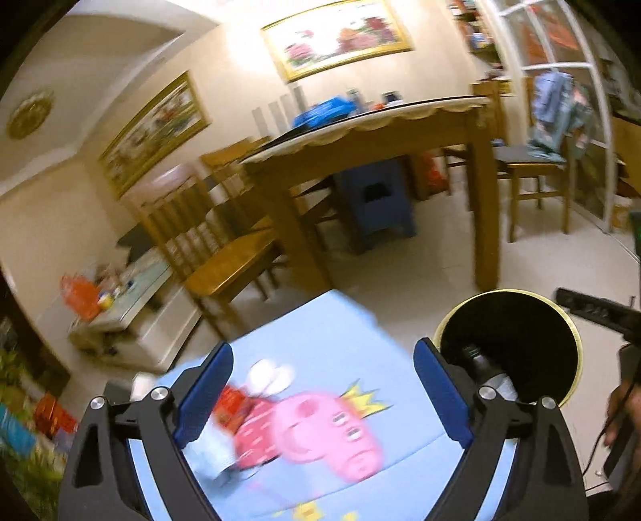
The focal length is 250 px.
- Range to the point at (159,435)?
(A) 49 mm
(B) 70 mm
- A
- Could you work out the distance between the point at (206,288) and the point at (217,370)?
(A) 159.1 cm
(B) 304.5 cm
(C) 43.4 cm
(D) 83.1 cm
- D
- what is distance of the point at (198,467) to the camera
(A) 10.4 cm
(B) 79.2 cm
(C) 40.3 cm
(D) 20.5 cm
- D
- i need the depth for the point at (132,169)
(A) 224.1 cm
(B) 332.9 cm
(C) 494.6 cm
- A
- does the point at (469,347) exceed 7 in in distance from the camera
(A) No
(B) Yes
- B
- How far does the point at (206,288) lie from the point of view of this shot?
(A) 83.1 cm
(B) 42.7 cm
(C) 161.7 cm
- A
